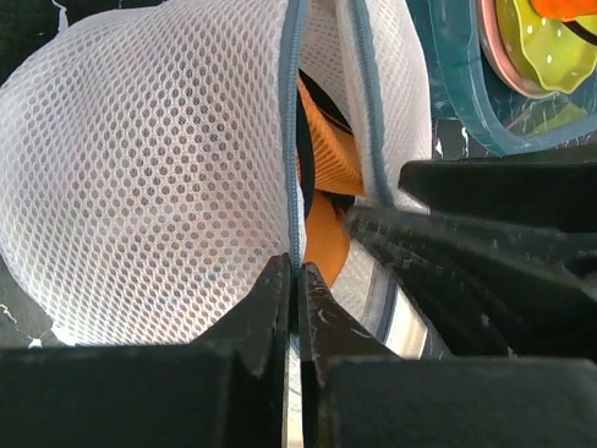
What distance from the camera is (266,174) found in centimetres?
13.6

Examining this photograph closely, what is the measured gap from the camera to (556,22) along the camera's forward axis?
1.470 feet

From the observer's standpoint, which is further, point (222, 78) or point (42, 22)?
point (42, 22)

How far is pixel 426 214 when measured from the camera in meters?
0.156

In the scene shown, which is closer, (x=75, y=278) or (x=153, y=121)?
(x=153, y=121)

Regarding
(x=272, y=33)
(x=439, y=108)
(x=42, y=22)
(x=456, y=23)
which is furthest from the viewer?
(x=439, y=108)

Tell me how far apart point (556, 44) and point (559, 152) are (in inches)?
14.46

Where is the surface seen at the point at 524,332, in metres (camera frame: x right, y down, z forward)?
(0.066, 0.032, 0.139)

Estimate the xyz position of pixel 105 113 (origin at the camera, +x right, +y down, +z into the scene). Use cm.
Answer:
(-6.2, -3.6, 15.3)

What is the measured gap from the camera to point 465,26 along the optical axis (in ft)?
0.921

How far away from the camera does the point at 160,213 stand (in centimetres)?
15.2

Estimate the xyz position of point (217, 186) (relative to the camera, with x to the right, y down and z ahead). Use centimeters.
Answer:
(-2.5, -1.1, 14.4)

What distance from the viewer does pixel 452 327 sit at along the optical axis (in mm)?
160

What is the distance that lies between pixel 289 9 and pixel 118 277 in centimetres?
10.4

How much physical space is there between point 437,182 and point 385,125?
33 mm

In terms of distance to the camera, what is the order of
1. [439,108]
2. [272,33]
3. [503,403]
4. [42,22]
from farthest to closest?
[439,108] > [42,22] > [272,33] > [503,403]

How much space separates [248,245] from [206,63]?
0.056 meters

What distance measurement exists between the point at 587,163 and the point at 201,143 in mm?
123

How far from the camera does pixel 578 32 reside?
1.410 ft

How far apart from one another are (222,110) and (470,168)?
9.3 centimetres

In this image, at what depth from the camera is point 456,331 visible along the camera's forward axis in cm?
15.9

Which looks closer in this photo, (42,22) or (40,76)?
(40,76)

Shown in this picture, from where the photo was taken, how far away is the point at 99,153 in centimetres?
15.4
